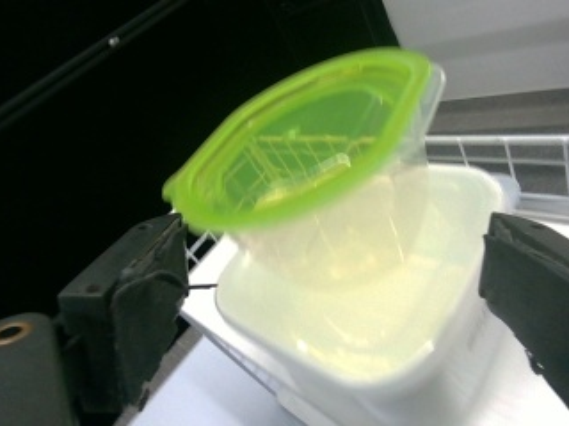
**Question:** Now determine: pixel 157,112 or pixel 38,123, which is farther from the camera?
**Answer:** pixel 157,112

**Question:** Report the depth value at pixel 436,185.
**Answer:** 17.9 centimeters

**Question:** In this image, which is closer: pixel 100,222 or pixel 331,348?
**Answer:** pixel 331,348

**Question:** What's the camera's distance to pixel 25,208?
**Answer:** 97.1 centimeters

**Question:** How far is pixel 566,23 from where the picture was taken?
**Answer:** 130.8 centimeters

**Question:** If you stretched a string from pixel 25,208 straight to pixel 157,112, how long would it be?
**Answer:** 41.3 centimeters

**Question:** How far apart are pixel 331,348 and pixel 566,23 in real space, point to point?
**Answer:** 168.0 centimeters

